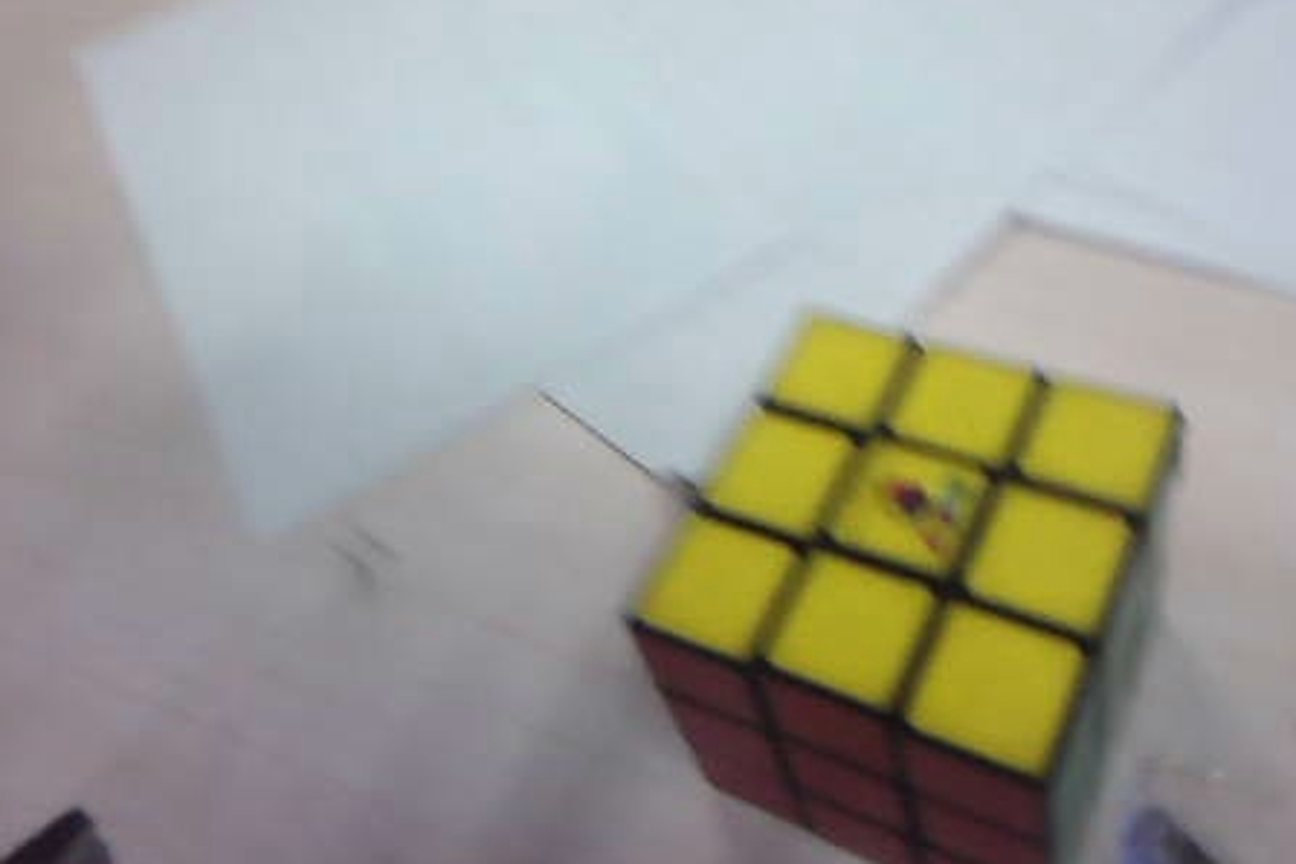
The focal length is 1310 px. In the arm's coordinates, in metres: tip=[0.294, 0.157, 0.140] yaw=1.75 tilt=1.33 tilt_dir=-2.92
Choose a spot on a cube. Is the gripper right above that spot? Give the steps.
Cube: at (897, 610)
Going straight down, the gripper lands: below the image
Error right in the image ≈ 0.019 m
Error up in the image ≈ 0.048 m
Image right, in the arm's axes = (cos(yaw), sin(yaw)) = (cos(1.75), sin(1.75)) = (-0.178, 0.984)
Image up, in the arm's axes = (-sin(yaw), cos(yaw)) = (-0.984, -0.178)
Move = error right × image right + error up × image up = 0.019 × (-0.178, 0.984) + 0.048 × (-0.984, -0.178) = (-0.051, 0.010) m
New position = tip + move = (0.294, 0.157) + (-0.051, 0.010) = (0.243, 0.167) m
Distance to move = √((-0.051)² + 0.010²) = 0.052 m
Lined up (within 0.02 m)? 0.052 ≥ 0.02, so no
